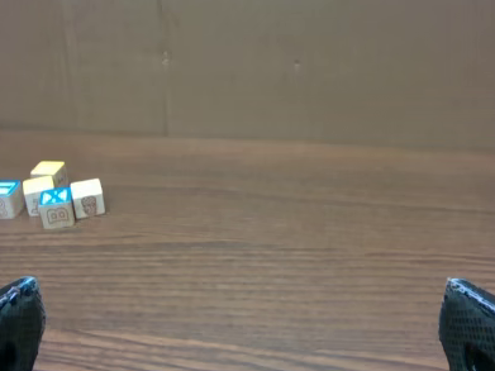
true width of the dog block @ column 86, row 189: 3.0 centimeters.
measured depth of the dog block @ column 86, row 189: 44.1 centimeters.
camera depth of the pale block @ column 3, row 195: 42.6 centimeters.
